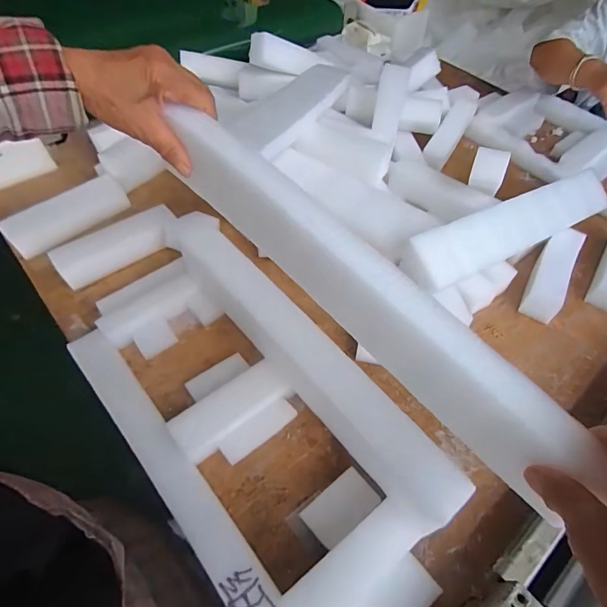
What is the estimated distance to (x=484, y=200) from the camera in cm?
63.6

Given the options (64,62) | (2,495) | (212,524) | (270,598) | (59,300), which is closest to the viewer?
(2,495)

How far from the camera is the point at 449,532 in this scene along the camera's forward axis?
439 mm

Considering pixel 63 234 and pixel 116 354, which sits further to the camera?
pixel 63 234

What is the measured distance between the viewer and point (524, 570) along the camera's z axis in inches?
14.35

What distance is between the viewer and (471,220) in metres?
0.564

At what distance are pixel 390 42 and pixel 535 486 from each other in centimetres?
123.1

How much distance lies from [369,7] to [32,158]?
38.59 inches

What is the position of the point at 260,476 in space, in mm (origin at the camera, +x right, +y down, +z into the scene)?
(-53, 220, 480)

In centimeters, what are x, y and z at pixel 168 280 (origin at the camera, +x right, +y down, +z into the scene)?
(-20.6, -3.4, 61.3)

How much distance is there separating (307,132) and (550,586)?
0.675 metres

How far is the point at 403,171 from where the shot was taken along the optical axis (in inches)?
29.23

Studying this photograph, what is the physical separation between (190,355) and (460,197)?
0.520 meters

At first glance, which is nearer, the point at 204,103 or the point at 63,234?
the point at 204,103

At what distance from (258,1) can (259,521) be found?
1706 millimetres

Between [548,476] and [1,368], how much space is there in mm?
1598

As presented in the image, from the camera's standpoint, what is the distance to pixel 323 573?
39.2cm

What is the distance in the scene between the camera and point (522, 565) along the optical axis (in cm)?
36.7

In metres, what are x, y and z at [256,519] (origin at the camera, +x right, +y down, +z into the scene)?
(-0.055, 0.259, 0.451)

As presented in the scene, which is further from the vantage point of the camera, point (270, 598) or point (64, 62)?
point (270, 598)

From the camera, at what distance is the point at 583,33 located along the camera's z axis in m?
0.858

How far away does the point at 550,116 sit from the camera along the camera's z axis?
37.29 inches

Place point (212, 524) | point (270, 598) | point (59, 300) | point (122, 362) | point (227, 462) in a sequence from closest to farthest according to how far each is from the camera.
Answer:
point (270, 598), point (212, 524), point (227, 462), point (122, 362), point (59, 300)
